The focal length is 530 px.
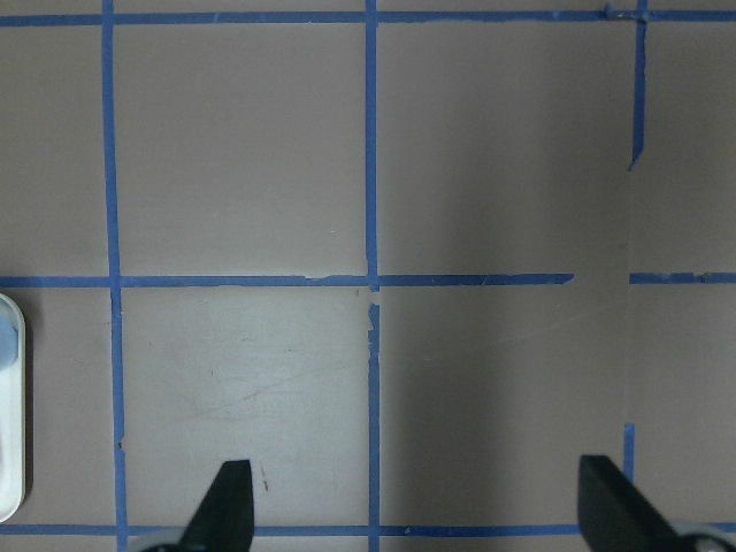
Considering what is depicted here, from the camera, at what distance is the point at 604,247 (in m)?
0.492

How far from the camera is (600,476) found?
132 millimetres

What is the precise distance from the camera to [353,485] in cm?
50.6

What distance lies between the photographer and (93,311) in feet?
1.635

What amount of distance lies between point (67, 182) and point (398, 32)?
33.3 cm

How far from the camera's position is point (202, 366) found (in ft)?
1.644

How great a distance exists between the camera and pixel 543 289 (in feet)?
1.621

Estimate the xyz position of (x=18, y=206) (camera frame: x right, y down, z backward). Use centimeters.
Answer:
(-32.7, -6.7, -49.3)

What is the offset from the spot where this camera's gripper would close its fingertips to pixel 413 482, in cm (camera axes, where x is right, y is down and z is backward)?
(2.7, 13.6, -34.5)

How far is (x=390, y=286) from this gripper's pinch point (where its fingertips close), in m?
0.339

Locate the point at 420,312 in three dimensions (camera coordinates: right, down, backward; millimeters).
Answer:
(46, 32, -496)

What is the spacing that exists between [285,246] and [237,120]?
12.3cm

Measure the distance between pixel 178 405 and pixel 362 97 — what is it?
33.4 cm

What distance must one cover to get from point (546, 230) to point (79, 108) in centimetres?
44.3

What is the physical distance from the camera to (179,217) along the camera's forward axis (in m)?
0.493

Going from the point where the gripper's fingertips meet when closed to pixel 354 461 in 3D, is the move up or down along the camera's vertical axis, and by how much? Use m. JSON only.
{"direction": "down", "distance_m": 0.116}

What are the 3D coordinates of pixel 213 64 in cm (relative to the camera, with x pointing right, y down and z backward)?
(-14.4, -19.4, -48.5)

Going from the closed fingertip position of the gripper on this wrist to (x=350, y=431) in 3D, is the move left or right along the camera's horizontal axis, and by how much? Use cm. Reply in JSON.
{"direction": "left", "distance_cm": 3.2}

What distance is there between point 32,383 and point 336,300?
29.8 cm

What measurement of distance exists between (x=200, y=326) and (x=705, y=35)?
0.533m

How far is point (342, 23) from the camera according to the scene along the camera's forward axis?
48.2cm

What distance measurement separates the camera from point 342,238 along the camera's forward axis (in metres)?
0.493
